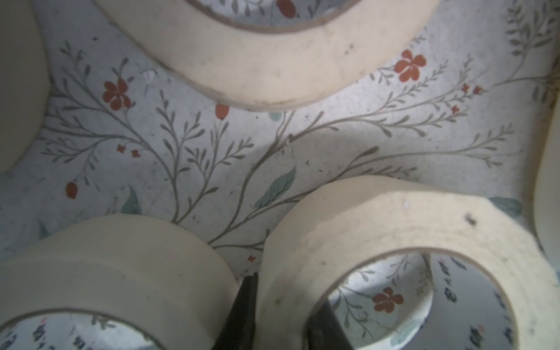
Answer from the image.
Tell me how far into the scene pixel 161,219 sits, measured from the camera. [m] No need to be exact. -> About 0.10 m.
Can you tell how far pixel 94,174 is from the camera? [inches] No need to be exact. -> About 4 in.
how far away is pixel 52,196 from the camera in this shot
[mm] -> About 95 mm.
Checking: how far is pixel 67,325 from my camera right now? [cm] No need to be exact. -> About 11 cm.
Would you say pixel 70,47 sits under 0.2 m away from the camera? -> Yes.
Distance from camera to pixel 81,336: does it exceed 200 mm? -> No.
